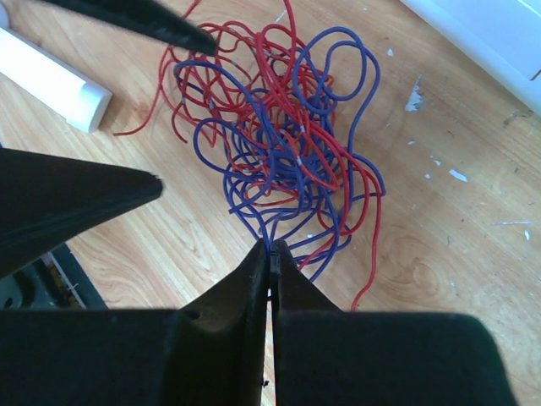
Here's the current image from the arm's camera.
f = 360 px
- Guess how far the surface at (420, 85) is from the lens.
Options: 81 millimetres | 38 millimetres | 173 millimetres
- 173 millimetres
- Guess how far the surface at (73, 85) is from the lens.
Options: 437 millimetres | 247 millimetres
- 247 millimetres
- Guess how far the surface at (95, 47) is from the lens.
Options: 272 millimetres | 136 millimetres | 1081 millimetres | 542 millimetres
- 272 millimetres
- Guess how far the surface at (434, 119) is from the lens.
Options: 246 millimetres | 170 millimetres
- 170 millimetres
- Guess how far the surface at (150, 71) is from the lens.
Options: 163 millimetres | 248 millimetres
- 248 millimetres
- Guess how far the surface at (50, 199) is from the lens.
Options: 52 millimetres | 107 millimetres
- 107 millimetres
